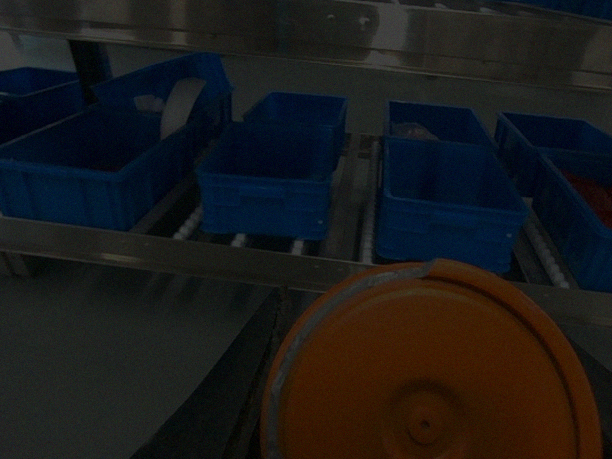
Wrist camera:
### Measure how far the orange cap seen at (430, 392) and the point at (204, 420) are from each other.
1.2 inches

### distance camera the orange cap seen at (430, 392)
2.5 inches

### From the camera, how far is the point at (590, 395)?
2.4 inches

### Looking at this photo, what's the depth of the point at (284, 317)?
3.4 inches

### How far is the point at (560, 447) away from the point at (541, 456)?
0.1 inches

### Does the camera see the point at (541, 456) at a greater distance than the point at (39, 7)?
no

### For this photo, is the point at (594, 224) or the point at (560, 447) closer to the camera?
the point at (560, 447)

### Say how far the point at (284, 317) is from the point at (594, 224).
42.9 inches

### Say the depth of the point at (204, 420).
2.5 inches

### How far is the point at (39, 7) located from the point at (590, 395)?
38.1 inches

